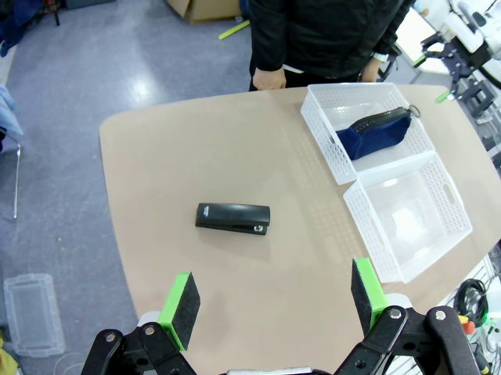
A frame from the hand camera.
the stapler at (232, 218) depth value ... 42.7 cm
